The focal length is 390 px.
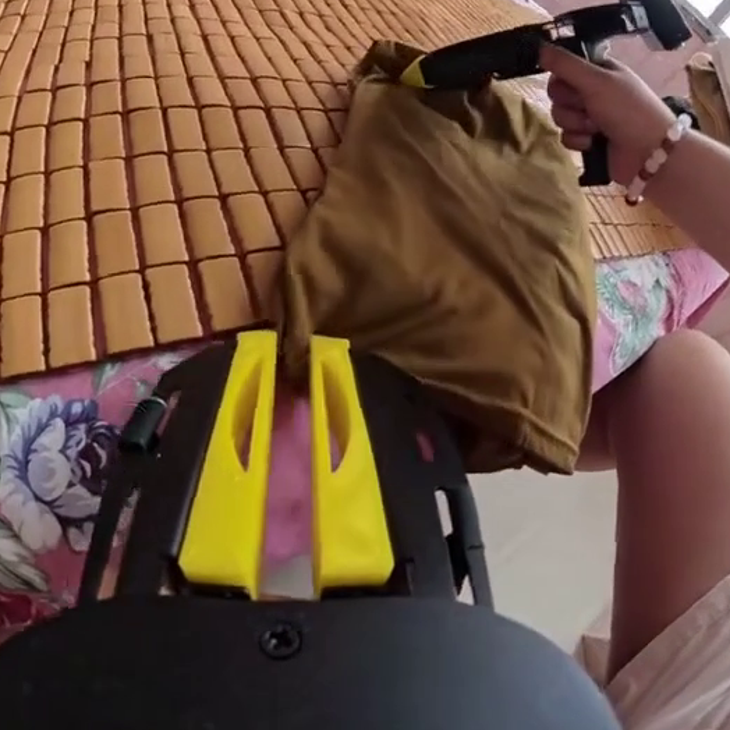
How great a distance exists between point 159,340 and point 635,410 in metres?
0.423

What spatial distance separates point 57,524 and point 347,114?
29.8 cm

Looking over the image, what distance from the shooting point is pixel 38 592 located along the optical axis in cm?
10.7

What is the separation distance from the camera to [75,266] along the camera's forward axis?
139 millimetres

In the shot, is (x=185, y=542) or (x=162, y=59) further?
(x=162, y=59)

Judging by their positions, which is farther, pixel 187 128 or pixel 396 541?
pixel 187 128

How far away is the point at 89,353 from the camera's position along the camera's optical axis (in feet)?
0.433

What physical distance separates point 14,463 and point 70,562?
0.045 meters

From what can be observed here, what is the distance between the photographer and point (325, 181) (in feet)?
0.690

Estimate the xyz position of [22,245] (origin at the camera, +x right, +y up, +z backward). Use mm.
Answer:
(-158, 54, -131)

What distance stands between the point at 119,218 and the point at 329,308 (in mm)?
112

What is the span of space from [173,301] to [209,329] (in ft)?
0.068

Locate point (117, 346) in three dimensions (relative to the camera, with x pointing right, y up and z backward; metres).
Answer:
(-0.100, 0.006, -0.138)

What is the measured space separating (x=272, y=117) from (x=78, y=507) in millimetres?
242

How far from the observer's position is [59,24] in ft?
0.575

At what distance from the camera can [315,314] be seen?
0.179 m

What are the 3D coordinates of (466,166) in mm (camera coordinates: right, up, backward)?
(69, 125, -231)

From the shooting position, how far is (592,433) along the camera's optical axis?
42.3cm

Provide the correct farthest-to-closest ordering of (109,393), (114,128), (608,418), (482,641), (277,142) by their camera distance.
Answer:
(608,418)
(277,142)
(114,128)
(109,393)
(482,641)

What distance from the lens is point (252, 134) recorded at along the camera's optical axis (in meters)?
0.203

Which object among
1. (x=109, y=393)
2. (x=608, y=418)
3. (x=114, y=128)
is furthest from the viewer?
(x=608, y=418)

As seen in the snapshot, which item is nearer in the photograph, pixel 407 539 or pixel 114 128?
pixel 407 539

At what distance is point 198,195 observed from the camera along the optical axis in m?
0.175
